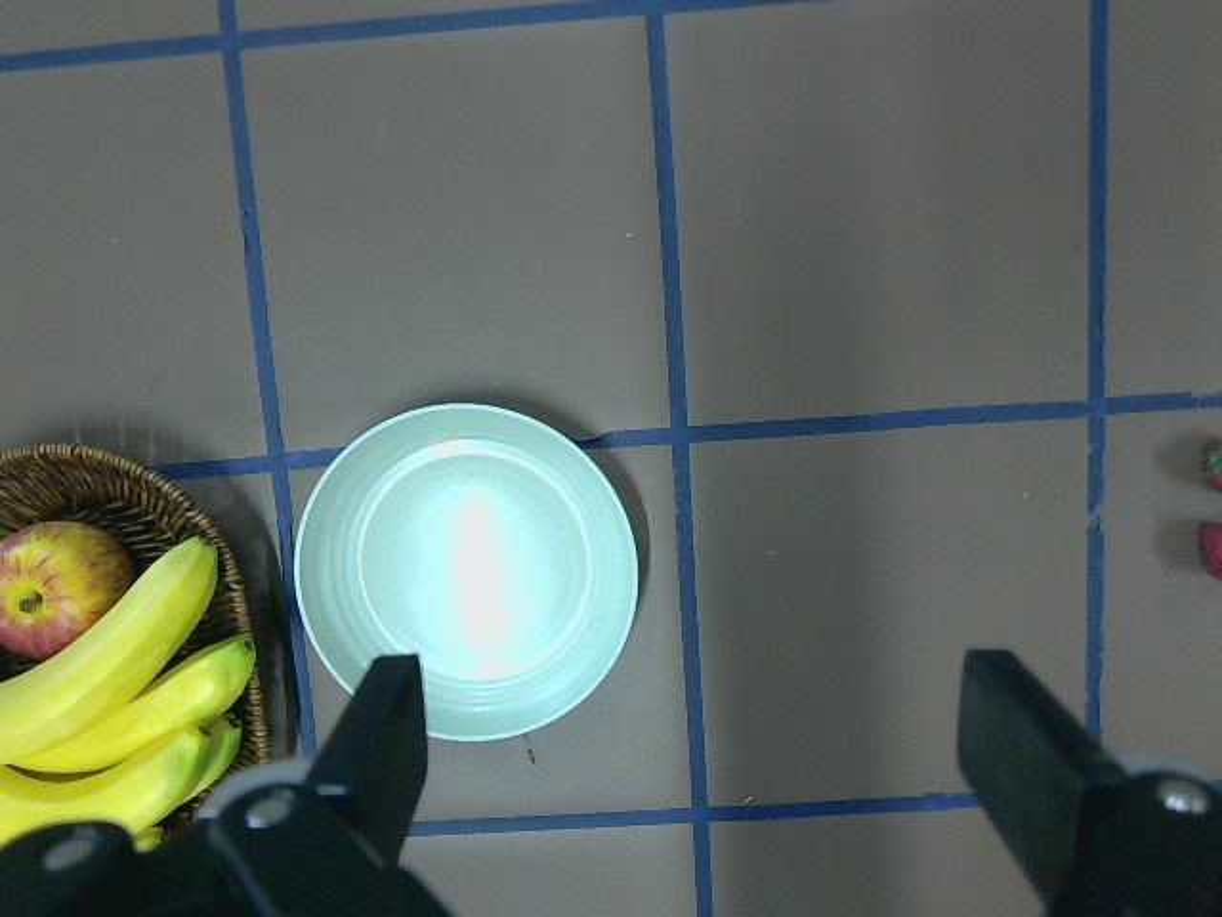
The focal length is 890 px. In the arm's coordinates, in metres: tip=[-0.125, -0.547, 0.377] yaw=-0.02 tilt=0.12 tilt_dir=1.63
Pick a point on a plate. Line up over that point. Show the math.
Plate: pixel (464, 539)
Going straight down, the gripper lands at: (667, 469)
Error right in the image ≈ -0.120 m
Error up in the image ≈ -0.039 m
Image right, in the arm's axes = (cos(yaw), sin(yaw)) = (cos(-0.02), sin(-0.02)) = (1.000, -0.020)
Image up, in the arm's axes = (-sin(yaw), cos(yaw)) = (0.020, 1.000)
Move = error right × image right + error up × image up = -0.120 × (1.000, -0.020) + (-0.039) × (0.020, 1.000) = (-0.121, -0.037) m
Goal = tip + move = (-0.125, -0.547) + (-0.121, -0.037) = (-0.246, -0.584) m
Distance to move = √((-0.121)² + (-0.037)²) = 0.127 m
Lined up before moving (within 0.02 m)? 0.127 ≥ 0.02, so no
